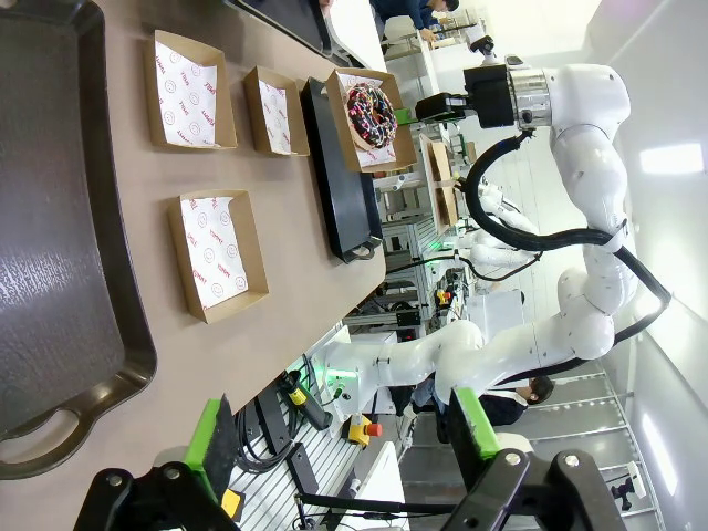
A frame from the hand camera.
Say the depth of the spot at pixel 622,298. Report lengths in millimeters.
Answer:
565 millimeters
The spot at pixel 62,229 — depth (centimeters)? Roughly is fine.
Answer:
28 centimeters
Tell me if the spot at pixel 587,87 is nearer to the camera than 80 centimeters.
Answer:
yes
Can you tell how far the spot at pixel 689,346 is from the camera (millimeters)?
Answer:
2149 millimeters
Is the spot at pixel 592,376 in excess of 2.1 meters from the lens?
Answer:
yes
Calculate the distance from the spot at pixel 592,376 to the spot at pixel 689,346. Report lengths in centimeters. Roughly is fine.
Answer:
205 centimeters
